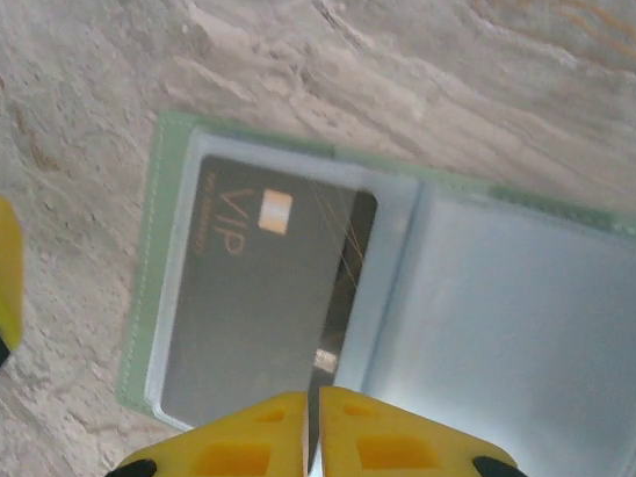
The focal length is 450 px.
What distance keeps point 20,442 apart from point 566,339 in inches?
8.41

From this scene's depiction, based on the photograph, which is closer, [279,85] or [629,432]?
[629,432]

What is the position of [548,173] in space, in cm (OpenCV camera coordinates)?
(5.7, -1.6, 11.3)

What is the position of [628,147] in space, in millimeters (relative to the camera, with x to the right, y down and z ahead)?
(73, -21, 106)

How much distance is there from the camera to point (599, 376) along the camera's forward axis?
11.2cm

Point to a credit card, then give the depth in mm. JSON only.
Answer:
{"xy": [255, 291], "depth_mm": 144}

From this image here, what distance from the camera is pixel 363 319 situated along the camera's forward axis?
0.132 meters

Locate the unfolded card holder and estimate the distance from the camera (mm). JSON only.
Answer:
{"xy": [517, 309], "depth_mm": 117}

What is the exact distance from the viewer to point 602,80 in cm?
10.7

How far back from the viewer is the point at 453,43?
11.8 cm

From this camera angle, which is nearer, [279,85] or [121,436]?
[279,85]

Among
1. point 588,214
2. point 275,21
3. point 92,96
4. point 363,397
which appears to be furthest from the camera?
point 92,96

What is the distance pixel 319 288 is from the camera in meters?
0.136

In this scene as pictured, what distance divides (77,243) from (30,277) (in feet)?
0.100

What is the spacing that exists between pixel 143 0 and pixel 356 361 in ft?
0.450

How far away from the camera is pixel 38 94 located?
6.73 inches

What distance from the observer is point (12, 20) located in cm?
17.3

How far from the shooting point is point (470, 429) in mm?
124

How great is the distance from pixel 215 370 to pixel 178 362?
0.050 feet
